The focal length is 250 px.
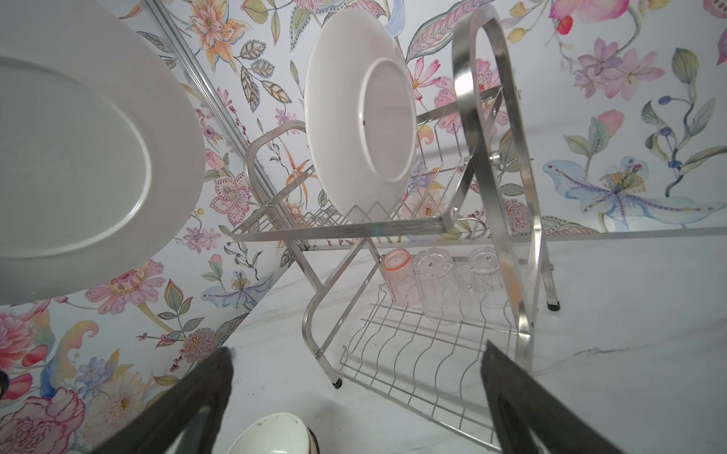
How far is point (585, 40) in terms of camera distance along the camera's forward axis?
1.254 feet

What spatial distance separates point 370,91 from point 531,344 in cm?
26.7

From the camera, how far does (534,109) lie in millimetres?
459

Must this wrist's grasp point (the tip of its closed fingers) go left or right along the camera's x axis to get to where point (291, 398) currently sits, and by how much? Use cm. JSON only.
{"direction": "left", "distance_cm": 11.9}

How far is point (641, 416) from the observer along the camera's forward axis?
274 mm

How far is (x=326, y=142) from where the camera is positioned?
0.206m

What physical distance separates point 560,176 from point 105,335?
1.058 metres

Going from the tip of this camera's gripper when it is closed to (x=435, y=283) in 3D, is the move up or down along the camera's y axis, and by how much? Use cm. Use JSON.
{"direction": "down", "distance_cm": 4.8}

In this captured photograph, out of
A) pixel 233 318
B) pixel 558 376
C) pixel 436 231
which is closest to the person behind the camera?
pixel 436 231

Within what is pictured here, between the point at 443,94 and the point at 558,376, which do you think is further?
the point at 443,94

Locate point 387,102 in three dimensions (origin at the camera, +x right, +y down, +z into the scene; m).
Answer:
(0.034, -0.106, 0.256)

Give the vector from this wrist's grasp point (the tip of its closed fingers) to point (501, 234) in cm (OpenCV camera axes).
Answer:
(11.8, -3.6, 10.7)

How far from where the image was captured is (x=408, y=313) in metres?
0.525

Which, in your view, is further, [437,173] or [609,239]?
[437,173]

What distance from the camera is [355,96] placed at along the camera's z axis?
216 millimetres

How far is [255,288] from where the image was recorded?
0.898m

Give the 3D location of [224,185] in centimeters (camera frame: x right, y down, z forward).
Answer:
(-43.0, -9.2, 84.9)

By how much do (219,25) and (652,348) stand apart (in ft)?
3.401

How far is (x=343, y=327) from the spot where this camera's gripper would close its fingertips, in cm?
52.0

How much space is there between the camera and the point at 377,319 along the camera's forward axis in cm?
55.2

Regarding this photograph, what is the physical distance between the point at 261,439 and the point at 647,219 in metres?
0.721

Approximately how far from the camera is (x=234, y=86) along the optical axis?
78.2 centimetres

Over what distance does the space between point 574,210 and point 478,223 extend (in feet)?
0.592

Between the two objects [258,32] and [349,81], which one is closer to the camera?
[349,81]

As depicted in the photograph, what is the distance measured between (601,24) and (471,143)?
39.7 cm

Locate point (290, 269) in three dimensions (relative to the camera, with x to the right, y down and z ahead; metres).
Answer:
(-0.230, 0.185, 0.929)

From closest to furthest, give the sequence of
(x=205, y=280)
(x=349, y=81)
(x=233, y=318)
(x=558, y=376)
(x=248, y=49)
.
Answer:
(x=349, y=81) < (x=558, y=376) < (x=248, y=49) < (x=205, y=280) < (x=233, y=318)
